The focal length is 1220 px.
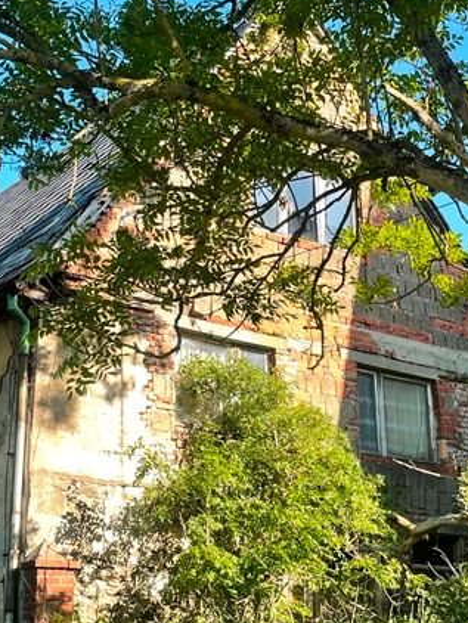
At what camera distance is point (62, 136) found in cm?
929

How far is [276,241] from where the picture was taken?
15108mm

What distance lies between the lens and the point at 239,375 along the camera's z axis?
44.1 ft

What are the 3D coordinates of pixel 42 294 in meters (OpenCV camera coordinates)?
(-1.97, -0.18, 12.62)

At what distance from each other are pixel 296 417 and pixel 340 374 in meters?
2.78

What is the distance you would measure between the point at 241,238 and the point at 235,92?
1745mm

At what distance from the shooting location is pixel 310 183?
1640 cm

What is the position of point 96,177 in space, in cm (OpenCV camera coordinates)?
(-160, -156, 1416)

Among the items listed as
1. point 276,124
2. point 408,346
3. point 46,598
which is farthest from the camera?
point 408,346

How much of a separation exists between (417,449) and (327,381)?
1877mm

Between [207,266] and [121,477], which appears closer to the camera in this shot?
[207,266]

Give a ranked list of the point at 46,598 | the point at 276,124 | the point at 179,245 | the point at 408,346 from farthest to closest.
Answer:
the point at 408,346 → the point at 46,598 → the point at 179,245 → the point at 276,124

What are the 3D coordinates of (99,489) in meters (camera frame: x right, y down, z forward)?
(-1.37, 1.81, 12.69)

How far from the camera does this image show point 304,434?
1276 centimetres

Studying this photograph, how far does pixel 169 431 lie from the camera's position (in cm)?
1343

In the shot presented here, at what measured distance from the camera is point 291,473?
1253cm

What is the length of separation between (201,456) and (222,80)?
16.1 feet

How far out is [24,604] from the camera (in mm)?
11876

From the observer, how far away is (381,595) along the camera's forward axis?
1296 centimetres

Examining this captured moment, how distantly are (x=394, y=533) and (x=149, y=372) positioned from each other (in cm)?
318

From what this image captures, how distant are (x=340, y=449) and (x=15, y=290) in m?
3.76

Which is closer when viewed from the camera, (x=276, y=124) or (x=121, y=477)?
(x=276, y=124)

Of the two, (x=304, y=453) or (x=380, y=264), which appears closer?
(x=304, y=453)
